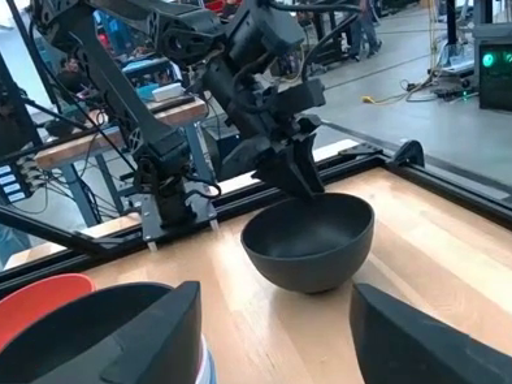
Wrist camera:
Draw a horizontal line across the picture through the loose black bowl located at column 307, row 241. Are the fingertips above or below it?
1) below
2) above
1) below
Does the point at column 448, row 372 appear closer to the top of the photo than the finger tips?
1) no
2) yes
1) no
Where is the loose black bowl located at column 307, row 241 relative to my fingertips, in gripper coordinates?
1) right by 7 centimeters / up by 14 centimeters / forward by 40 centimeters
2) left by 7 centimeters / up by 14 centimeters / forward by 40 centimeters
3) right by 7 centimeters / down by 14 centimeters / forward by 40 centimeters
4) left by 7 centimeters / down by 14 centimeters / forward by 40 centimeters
3) right by 7 centimeters / down by 14 centimeters / forward by 40 centimeters
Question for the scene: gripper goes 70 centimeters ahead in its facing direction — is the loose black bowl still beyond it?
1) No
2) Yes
1) No
